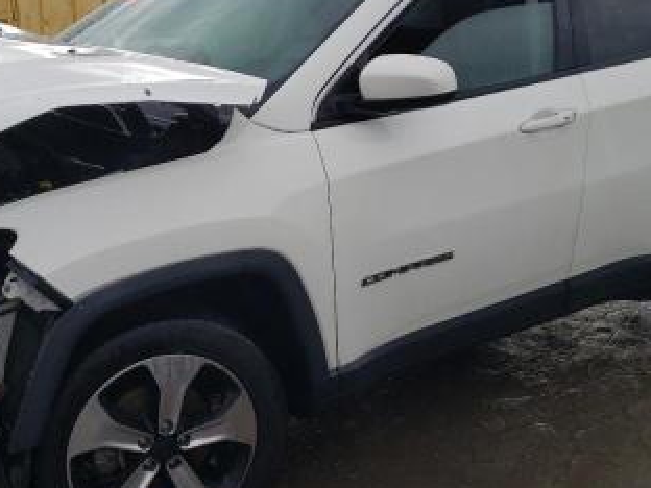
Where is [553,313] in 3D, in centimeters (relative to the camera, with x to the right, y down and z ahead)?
(88, 27, 400)

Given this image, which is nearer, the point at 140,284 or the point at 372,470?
the point at 140,284

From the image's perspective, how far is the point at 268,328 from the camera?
323 cm

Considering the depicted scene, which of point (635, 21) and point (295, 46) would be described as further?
point (635, 21)

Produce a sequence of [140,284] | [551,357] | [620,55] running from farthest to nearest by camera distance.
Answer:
[551,357], [620,55], [140,284]

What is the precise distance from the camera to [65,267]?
8.77 ft

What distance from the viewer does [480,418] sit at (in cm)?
418

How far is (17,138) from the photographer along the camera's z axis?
9.78ft

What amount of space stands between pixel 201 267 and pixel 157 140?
1.36ft

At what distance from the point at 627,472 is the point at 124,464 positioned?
1892 mm

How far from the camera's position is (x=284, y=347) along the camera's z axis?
3.23 meters

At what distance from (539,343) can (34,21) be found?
764cm

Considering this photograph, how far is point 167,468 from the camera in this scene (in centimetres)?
300

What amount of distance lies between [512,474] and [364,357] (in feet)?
2.71

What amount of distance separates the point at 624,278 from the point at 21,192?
8.18 feet

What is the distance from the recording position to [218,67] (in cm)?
334

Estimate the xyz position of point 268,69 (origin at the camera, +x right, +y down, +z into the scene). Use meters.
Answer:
(-0.19, -0.56, 3.27)

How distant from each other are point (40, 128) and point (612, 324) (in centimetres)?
330

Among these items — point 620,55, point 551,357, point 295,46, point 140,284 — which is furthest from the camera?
point 551,357

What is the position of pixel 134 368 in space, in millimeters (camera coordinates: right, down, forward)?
(-541, 352, 2861)

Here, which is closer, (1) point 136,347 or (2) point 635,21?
(1) point 136,347

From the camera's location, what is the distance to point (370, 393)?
4.37m

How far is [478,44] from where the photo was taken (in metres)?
3.65
